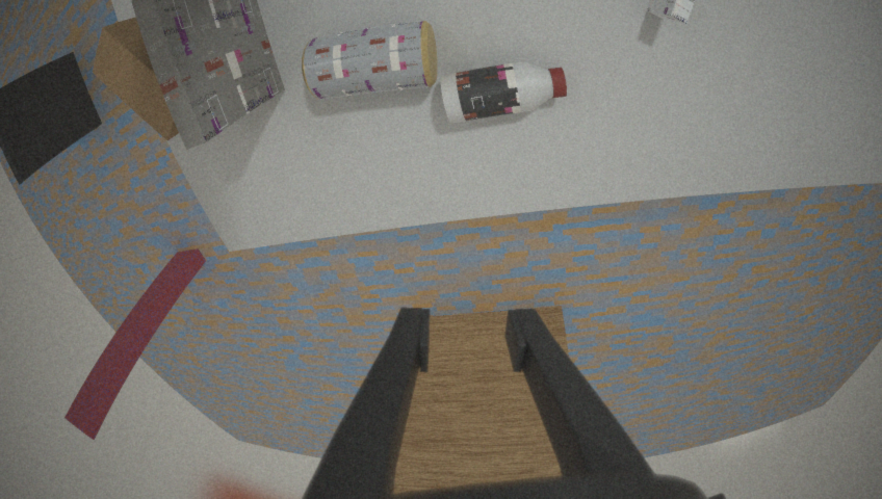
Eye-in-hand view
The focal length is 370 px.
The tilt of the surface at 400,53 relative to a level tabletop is 13°.
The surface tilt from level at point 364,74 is 14°.
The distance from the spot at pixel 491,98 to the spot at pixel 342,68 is 13.9 cm.
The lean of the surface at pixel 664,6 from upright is 0°.
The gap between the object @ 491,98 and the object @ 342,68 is 0.5 cm.
